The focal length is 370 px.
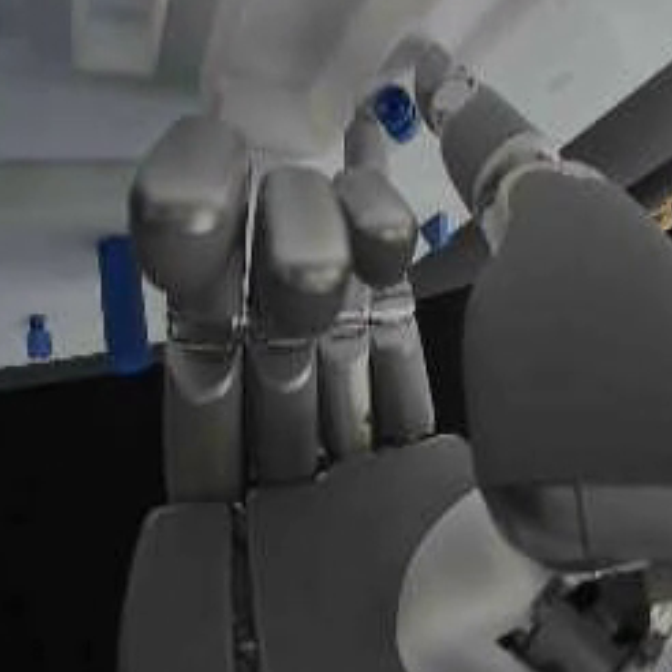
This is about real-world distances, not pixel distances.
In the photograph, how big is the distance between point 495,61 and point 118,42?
0.131 metres

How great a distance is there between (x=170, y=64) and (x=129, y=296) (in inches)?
2.67

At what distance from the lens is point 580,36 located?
0.110 meters

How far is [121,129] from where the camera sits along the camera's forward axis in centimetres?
10.2

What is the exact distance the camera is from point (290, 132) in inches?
4.23

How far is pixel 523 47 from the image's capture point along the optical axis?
112mm

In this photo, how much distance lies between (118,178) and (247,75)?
55 mm

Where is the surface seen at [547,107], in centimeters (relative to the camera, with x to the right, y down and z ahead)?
(11.4, -9.8, 16.2)

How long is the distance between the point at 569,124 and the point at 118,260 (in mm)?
254

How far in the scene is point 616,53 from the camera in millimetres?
124

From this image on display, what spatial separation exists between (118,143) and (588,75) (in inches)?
8.44

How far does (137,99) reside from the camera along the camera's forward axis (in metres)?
0.095

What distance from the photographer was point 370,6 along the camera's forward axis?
0.275 ft

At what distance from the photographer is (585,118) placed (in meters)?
0.186

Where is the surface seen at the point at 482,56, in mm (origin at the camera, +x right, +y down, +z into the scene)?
(53, -84, 114)

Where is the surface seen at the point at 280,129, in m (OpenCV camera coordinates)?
(-0.019, -0.049, 0.106)

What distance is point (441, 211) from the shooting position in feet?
0.801
